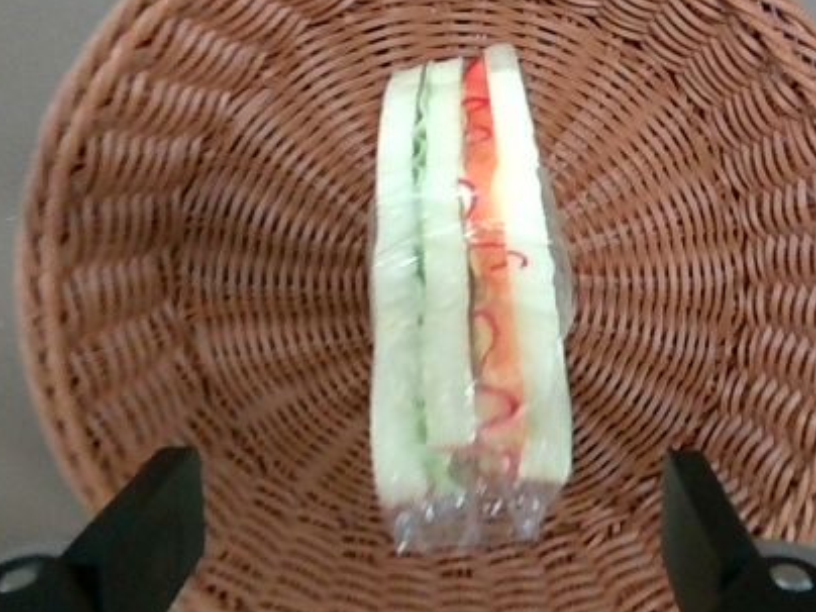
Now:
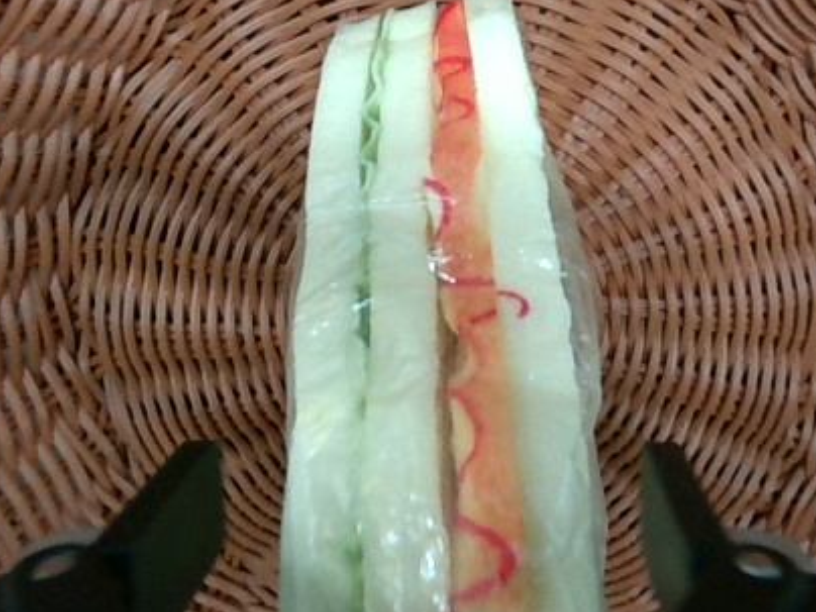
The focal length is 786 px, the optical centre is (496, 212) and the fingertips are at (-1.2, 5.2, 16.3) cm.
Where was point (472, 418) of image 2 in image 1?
[491, 325]
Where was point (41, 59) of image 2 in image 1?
[179, 85]
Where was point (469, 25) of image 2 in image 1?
[488, 76]
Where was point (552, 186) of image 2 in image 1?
[543, 187]
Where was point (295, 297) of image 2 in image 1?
[373, 252]
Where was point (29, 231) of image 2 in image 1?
[153, 210]
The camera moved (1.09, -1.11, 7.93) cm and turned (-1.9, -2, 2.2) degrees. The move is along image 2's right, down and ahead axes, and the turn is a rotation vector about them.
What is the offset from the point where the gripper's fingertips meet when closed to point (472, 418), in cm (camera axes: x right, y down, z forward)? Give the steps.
In image 1: (491, 325)
Lens distortion: small
Without the rotation = (491, 325) rotated by (1.9, 2, -2.2) degrees = (522, 298)
Parallax in y = 298 - 418 = -120 px
Pixels from centre = 298 - 212 = 86 px
Depth = (focal length * move down - pixels from centre * move ahead) / parallax = (786 * (-1.11) - 86 * 7.93) / (-120) = (-872.46 - 681.98) / (-120) = -1554.44 / (-120) = 13.0 cm
Right of the camera = (x - centre x) * depth / focal length = (472 - 496) * 13.0 / 786 = -0.4 cm
Down from the camera = (y - centre y) * depth / focal length = (418 - 212) * 13.0 / 786 = 3.4 cm
Offset = (right, down, depth) - fingertips = (-0.4, 3.4, 13.0) - (-1.2, 5.2, 16.3) = (0.8, -1.8, -3.3) cm
Is that point where the fingertips would close? no
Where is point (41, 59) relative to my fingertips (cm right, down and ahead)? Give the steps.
In image 1: (179, 85)
Lens distortion: small
Without the rotation = (179, 85) rotated by (1.9, 2, -2.2) degrees = (204, 72)
Parallax in x = 204 - 41 = 163 px
Pixels from centre = 204 - 496 = -292 px
Depth = (focal length * move right - pixels from centre * move ahead) / parallax = (786 * 1.09 - (-292) * 7.93) / 163 = (856.74 - (-2315.56)) / 163 = 3172.3 / 163 = 19.5 cm
Right of the camera = (x - centre x) * depth / focal length = (41 - 496) * 19.5 / 786 = -11.3 cm
Down from the camera = (y - centre y) * depth / focal length = (59 - 212) * 19.5 / 786 = -3.8 cm
Offset = (right, down, depth) - fingertips = (-11.3, -3.8, 19.5) - (-1.2, 5.2, 16.3) = (-10.1, -9.0, 3.2) cm
Is that point where the fingertips would close? no
